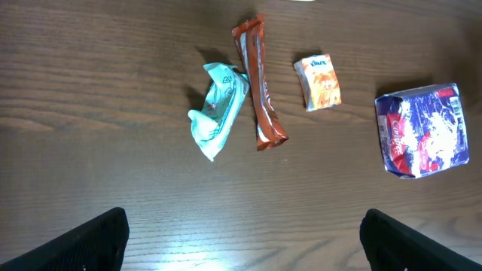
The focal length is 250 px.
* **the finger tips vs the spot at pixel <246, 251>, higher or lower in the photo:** higher
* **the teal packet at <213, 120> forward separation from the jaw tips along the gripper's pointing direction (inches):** 7
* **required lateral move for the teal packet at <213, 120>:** left
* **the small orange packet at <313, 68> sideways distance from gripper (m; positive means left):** -0.10
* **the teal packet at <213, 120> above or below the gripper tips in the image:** above
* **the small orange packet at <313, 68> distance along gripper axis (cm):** 27
